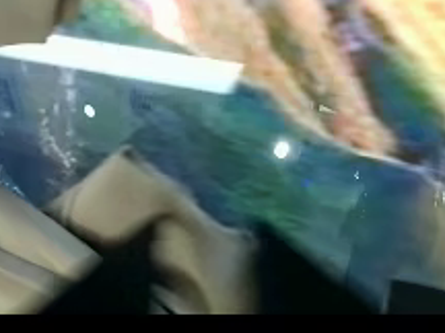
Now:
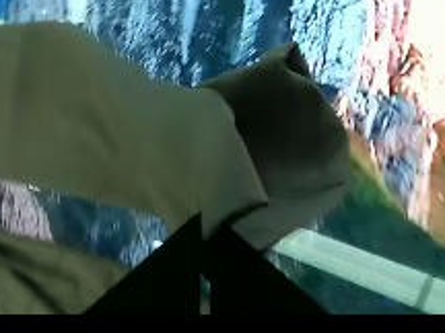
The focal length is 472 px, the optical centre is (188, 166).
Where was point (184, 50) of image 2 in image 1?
out of view
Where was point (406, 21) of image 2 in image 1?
out of view
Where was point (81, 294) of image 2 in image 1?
out of view
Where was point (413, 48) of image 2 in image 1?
out of view
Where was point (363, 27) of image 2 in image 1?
out of view
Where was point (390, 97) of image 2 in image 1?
out of view
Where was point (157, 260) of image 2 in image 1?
on the gripper
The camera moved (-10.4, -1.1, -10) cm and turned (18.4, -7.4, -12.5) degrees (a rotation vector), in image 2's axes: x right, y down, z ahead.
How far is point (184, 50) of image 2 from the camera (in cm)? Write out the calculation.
Match in image 1: out of view, so can't triangulate
Estimated depth ≈ 34.0 cm
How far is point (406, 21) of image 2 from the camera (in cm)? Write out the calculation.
Match in image 1: out of view, so can't triangulate
Estimated depth ≈ 25.8 cm
